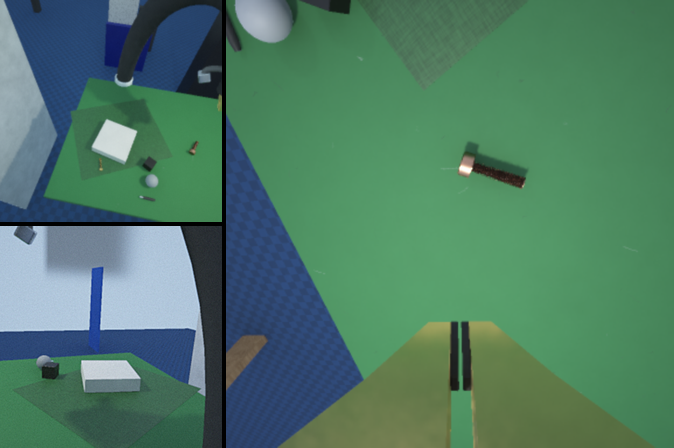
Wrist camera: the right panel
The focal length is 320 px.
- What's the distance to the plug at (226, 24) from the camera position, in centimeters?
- ~28.3 cm
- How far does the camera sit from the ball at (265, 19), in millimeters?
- ~248 mm
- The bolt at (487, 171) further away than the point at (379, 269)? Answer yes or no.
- no
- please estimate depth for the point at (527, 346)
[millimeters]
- ~415 mm
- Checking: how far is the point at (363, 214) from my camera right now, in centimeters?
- ~36.4 cm
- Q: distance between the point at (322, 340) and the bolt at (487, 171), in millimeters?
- ~1756 mm
